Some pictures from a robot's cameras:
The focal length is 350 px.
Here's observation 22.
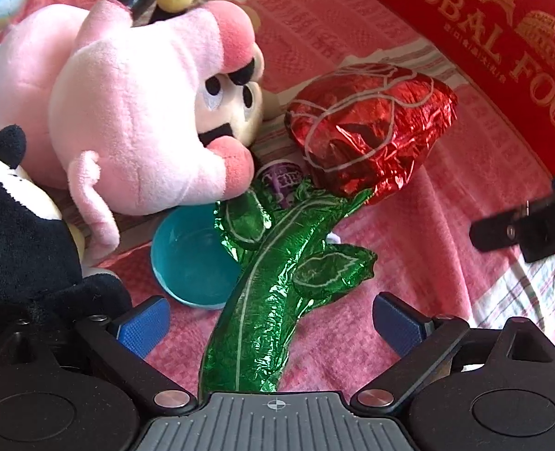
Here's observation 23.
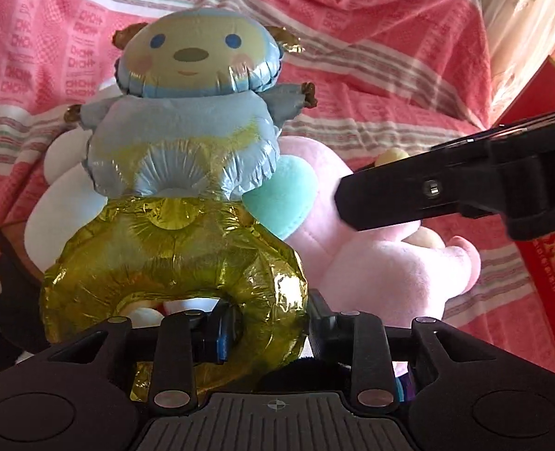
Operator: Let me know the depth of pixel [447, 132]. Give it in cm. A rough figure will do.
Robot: Approx. 57 centimeters.
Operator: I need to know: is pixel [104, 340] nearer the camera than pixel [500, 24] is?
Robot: Yes.
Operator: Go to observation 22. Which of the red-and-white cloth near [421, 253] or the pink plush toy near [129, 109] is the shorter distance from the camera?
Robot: The pink plush toy.
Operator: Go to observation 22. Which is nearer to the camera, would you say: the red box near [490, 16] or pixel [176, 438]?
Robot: Pixel [176, 438].
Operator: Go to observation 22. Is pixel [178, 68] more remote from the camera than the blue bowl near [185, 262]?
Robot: No.
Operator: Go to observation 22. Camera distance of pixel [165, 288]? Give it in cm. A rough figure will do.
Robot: Approx. 21 centimeters.
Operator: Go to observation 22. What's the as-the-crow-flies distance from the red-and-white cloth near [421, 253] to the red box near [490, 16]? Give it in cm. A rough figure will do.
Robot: Approx. 24 centimeters.
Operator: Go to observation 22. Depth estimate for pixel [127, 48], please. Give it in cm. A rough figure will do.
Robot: Approx. 13 centimeters.
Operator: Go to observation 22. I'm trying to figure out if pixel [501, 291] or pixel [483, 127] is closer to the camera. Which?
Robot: Pixel [501, 291].
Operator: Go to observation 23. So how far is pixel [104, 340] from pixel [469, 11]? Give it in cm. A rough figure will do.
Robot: Approx. 71 centimeters.
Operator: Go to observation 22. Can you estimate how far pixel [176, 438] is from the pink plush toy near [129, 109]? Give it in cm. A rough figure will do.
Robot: Approx. 13 centimeters.
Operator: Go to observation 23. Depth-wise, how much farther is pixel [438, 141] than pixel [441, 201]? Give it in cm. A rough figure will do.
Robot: Approx. 45 centimeters.
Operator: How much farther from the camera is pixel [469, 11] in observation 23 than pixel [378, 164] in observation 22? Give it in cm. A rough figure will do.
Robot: 29 centimeters.
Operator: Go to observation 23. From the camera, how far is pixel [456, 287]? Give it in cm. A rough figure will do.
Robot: Approx. 21 centimeters.
